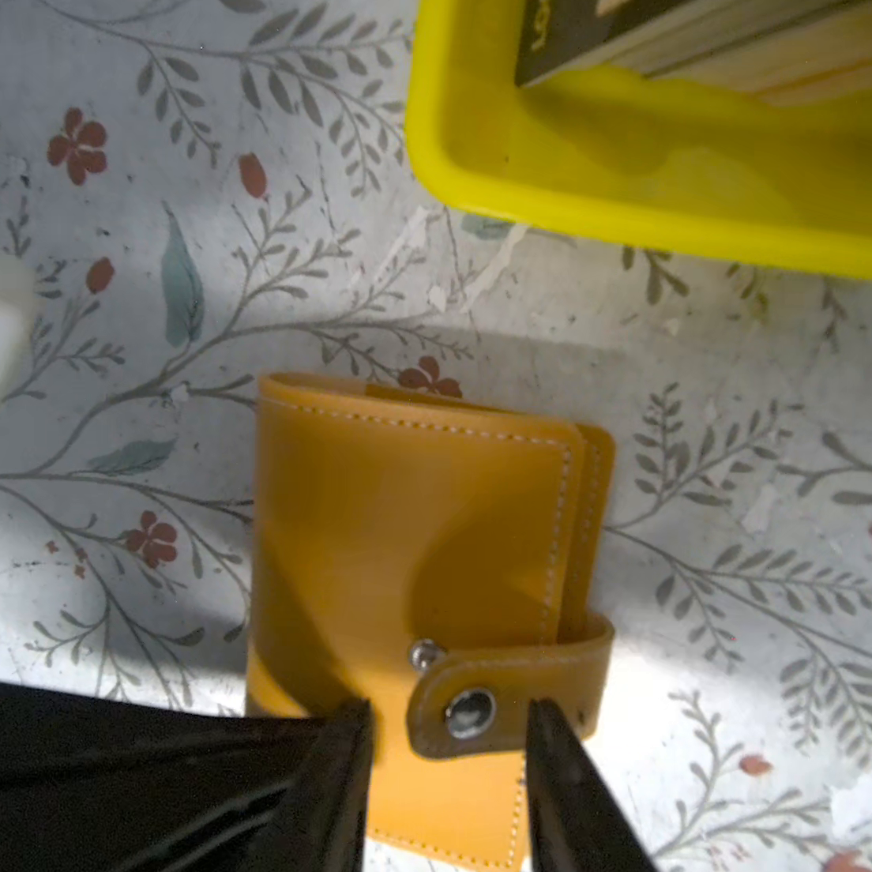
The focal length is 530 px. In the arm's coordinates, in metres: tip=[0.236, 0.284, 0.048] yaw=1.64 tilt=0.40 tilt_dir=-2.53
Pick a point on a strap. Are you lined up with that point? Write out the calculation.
Strap: at (563, 672)
Where the gripper would land: (451, 710)
Error right in the picture ≈ 0.020 m
Error up in the picture ≈ 0.003 m
Picture right, in the arm's axes = (cos(yaw), sin(yaw)) = (cos(1.64), sin(1.64)) = (-0.069, 0.998)
Picture up, in the arm's axes = (-sin(yaw), cos(yaw)) = (-0.998, -0.069)
Move = error right × picture right + error up × picture up = 0.020 × (-0.069, 0.998) + 0.003 × (-0.998, -0.069) = (-0.004, 0.020) m
Goal = tip + move = (0.236, 0.284) + (-0.004, 0.020) = (0.232, 0.304) m
Distance to move = √((-0.004)² + 0.020²) = 0.02040 m
Lined up (within 0.02 m)? 0.02040 ≥ 0.02, so no
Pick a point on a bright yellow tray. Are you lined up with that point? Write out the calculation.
Bright yellow tray: at (721, 175)
Where the gripper would land: (451, 710)
Error right in the picture ≈ 0.049 m
Error up in the picture ≈ 0.096 m
Picture right, in the arm's axes = (cos(yaw), sin(yaw)) = (cos(1.64), sin(1.64)) = (-0.069, 0.998)
Picture up, in the arm's axes = (-sin(yaw), cos(yaw)) = (-0.998, -0.069)
Move = error right × picture right + error up × picture up = 0.049 × (-0.069, 0.998) + 0.096 × (-0.998, -0.069) = (-0.099, 0.042) m
Goal = tip + move = (0.236, 0.284) + (-0.099, 0.042) = (0.137, 0.326) m
Distance to move = √((-0.099)² + 0.042²) = 0.108 m
Lined up (within 0.02 m)? 0.108 ≥ 0.02, so no
